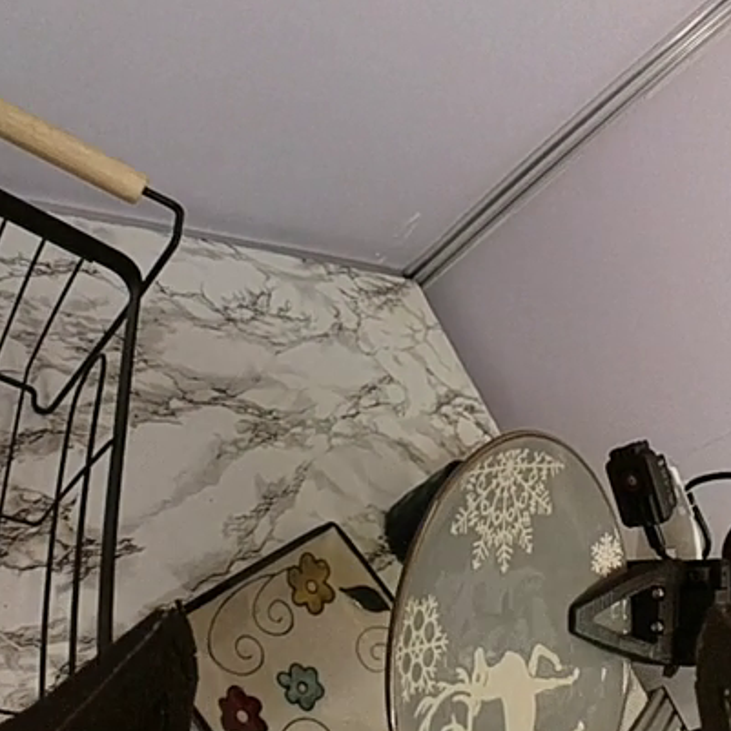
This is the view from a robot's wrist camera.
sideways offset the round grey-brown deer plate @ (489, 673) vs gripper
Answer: Looks like 0.9in right.
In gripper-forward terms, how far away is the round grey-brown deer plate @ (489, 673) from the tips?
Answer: Something like 3.8in.
